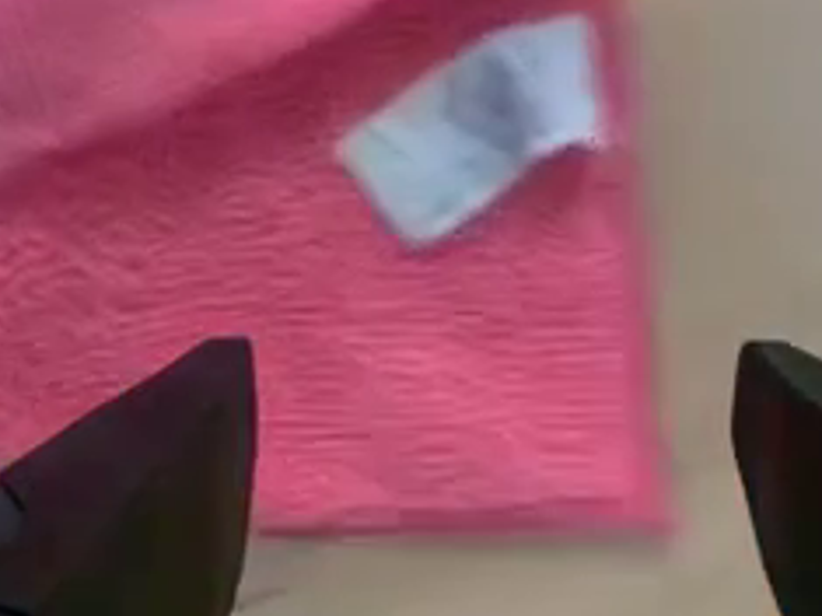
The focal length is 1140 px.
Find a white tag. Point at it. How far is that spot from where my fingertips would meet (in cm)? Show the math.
Where the fingertips would meet: at (512, 400), depth ~ 11.0 cm
White tag: at (470, 127), depth ~ 16.3 cm
Ahead = object depth - fingertip depth = 16.3 - 11.0 = 5.3 cm
Right of the fingertips ~ -0.1 cm
Down from the fingertips ~ -3.0 cm
Total distance = sqrt(ahead**2 + right**2 + down**2) = sqrt(5.3**2 + (-0.1)**2 + (-3.0)**2) = 6.1 cm
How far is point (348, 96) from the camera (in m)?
0.163
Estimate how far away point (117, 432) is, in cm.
8.1
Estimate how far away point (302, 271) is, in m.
0.166
